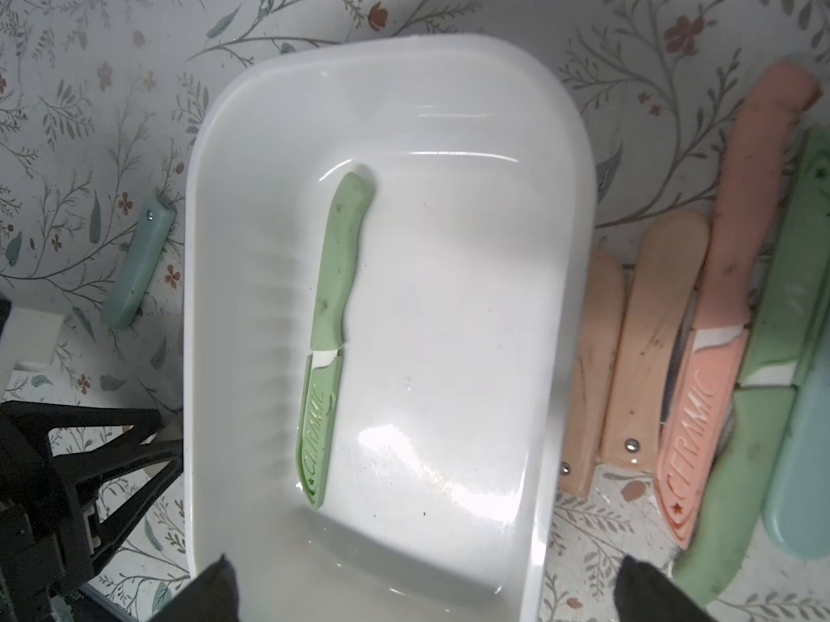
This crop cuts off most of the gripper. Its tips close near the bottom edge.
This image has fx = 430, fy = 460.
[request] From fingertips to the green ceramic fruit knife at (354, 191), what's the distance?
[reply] About 7.0 in from the green ceramic fruit knife at (354, 191).
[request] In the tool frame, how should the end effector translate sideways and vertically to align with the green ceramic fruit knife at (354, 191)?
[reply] Aligning the claw with the green ceramic fruit knife at (354, 191) in the end effector's frame takes 1.7 in to the left and 2.2 in up.
